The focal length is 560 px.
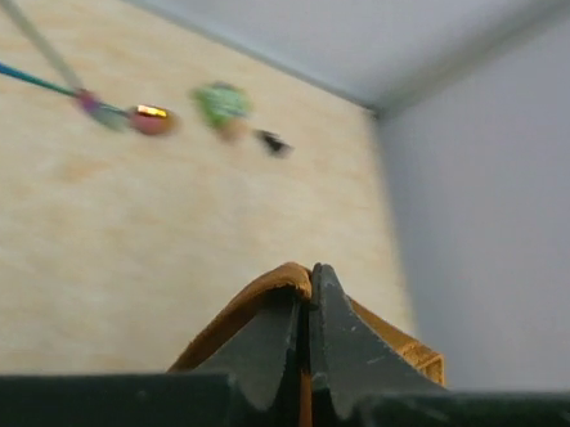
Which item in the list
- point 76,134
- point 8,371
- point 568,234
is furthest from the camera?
point 568,234

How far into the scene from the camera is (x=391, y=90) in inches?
39.69

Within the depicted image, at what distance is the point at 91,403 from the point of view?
34 mm

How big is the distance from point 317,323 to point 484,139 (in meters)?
0.855

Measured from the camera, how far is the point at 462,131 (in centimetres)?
91.6

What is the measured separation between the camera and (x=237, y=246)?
2.238ft

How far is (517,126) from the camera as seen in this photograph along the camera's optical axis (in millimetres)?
844

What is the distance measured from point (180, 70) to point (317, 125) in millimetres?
251

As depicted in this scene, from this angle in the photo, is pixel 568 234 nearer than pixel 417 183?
Yes

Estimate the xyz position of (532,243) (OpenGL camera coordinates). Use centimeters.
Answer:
(36.6, -4.5, -80.5)

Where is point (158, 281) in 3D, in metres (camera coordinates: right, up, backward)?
(-0.131, -0.071, -0.591)

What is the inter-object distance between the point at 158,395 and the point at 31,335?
0.509 m

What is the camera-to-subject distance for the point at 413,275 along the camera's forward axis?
915 millimetres

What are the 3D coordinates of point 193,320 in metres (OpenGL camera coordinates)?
(-0.097, -0.115, -0.603)

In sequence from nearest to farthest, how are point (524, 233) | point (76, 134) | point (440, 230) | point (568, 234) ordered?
point (76, 134) < point (568, 234) < point (524, 233) < point (440, 230)

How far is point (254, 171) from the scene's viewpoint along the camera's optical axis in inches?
29.42

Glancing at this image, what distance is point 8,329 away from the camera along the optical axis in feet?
1.566

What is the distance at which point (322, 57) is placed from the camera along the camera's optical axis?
90.1 centimetres

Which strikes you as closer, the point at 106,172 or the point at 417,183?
the point at 106,172

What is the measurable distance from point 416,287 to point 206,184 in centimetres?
41.5

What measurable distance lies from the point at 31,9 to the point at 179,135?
20.6 centimetres

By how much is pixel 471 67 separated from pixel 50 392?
0.977 m
